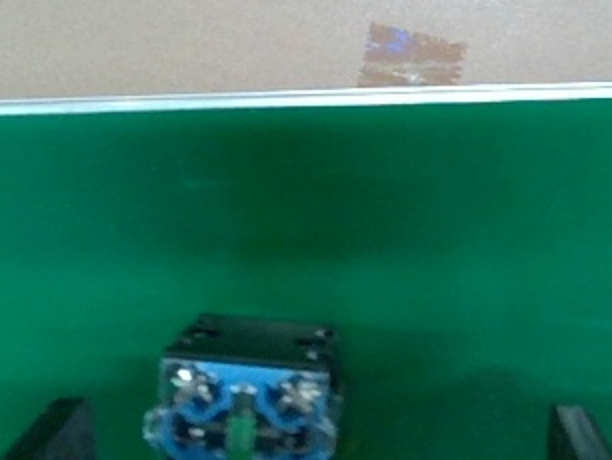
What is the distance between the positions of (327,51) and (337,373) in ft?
0.341

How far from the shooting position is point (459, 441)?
17.5cm

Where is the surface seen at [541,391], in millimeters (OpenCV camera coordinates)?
(52, 35, 170)

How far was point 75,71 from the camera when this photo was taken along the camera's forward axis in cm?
24.0

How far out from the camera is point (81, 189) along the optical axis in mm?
172

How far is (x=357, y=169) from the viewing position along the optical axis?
16.3 cm

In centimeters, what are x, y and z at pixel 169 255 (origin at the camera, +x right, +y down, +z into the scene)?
(-2.9, 0.5, 17.3)

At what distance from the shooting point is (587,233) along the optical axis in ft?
0.524

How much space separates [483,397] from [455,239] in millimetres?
36

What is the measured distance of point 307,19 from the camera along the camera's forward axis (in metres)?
0.227

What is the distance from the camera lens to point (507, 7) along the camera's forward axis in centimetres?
21.7

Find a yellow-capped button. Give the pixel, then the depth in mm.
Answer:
(245, 445), 152 mm

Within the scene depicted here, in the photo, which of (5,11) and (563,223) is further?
(5,11)

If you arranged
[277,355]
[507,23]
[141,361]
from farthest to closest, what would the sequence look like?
[507,23], [141,361], [277,355]

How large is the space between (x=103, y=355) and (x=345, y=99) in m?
0.079

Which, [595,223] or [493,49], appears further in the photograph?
[493,49]

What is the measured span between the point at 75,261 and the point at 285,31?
3.73 inches

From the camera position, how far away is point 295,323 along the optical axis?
0.173 metres
